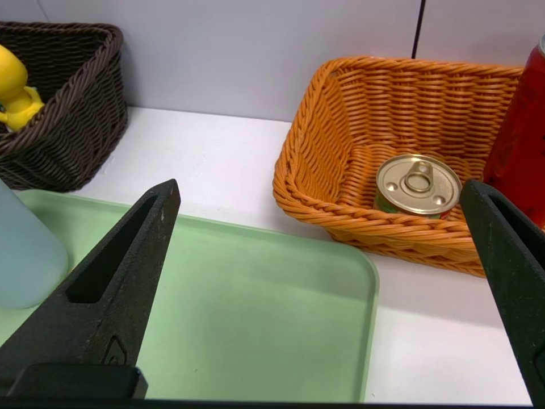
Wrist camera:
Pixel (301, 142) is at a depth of 279 millimetres.
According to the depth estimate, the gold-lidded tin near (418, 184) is 288 millimetres from the camera.
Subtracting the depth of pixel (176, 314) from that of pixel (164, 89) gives 168 millimetres.
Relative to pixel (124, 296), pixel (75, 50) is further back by 344 millimetres.
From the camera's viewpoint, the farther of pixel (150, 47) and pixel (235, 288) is pixel (150, 47).
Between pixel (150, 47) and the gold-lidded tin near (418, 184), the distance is 323 millimetres.
